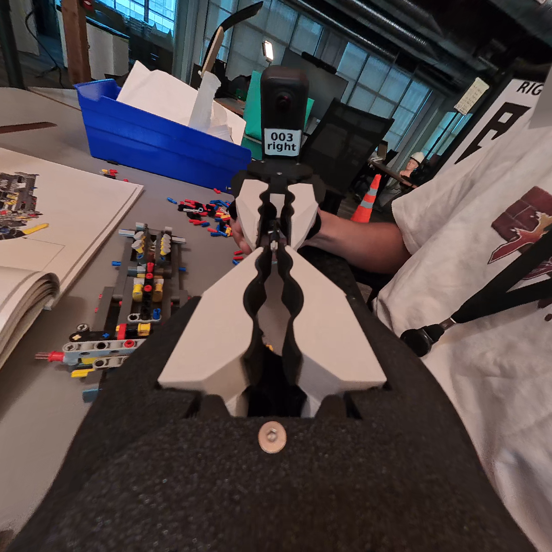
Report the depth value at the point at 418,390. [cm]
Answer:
6.3 centimeters
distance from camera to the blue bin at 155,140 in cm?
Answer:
41.3 centimeters
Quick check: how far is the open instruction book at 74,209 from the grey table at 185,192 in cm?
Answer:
18.9 centimeters
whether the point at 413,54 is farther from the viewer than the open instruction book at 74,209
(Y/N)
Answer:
Y
